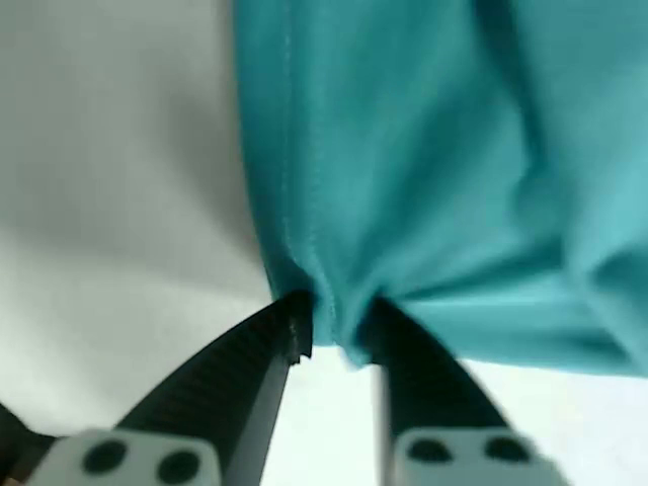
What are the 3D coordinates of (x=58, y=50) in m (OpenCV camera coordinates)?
(-0.050, -0.035, 0.082)

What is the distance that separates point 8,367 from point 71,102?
110 millimetres

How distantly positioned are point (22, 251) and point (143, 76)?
0.210 feet

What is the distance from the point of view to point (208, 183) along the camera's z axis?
0.314 ft

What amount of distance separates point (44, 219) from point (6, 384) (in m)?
0.088

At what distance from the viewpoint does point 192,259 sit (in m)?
0.110

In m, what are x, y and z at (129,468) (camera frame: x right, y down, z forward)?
(-0.031, 0.034, 0.069)

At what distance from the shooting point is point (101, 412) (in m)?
0.162

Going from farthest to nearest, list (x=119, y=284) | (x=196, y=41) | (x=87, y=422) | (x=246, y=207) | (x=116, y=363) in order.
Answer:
1. (x=87, y=422)
2. (x=116, y=363)
3. (x=119, y=284)
4. (x=246, y=207)
5. (x=196, y=41)

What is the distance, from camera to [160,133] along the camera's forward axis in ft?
0.294

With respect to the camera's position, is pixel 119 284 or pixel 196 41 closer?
pixel 196 41

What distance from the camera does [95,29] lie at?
7.9 cm

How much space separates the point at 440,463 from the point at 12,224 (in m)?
0.109

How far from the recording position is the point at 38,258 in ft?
0.382

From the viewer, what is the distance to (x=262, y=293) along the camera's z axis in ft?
0.375

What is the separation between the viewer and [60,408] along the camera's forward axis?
16.4cm

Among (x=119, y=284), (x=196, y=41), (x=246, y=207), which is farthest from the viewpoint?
(x=119, y=284)

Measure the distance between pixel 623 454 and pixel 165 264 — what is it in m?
0.145

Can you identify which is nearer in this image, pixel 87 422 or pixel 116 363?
pixel 116 363

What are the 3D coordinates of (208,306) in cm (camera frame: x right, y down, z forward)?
(-3.3, 1.6, 12.0)

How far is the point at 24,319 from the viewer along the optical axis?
0.439 ft

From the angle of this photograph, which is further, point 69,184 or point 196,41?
point 69,184

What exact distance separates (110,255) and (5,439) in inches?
5.34
